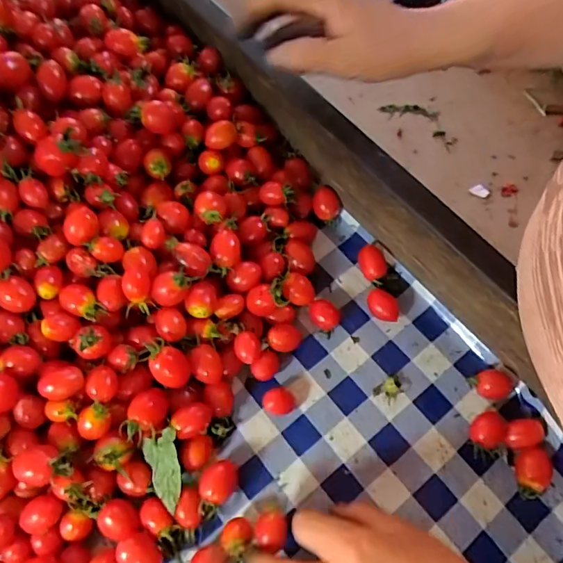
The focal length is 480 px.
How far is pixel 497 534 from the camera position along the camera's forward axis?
351mm

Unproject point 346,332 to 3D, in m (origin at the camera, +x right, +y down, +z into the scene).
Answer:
(0.057, 0.044, 0.419)

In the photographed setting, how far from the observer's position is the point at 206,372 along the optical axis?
0.382m

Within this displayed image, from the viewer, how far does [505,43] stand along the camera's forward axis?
1.137 feet

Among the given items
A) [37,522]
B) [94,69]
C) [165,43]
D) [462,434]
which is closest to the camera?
[37,522]

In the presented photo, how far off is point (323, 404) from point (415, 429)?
0.244 ft

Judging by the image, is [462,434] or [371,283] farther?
[371,283]

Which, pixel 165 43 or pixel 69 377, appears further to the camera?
pixel 165 43

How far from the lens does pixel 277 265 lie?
0.420 meters

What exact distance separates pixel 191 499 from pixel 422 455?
0.178 metres

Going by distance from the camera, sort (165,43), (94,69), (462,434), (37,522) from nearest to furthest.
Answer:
(37,522), (462,434), (94,69), (165,43)

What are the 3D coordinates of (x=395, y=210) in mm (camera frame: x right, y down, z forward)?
(91, -56, 384)

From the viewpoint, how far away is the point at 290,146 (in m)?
0.476

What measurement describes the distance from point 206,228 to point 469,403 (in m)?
0.263

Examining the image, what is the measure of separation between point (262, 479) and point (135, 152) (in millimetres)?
292

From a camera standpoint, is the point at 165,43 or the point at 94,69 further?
the point at 165,43

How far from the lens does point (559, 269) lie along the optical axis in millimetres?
223

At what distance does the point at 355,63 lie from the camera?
1.116 ft

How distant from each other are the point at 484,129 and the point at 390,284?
55.38 inches

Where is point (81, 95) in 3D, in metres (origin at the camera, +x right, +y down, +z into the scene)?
(-0.177, -0.165, 0.427)

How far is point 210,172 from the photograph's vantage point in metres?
0.441

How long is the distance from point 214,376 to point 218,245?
4.20 inches

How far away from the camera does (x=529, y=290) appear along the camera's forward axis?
0.240 m
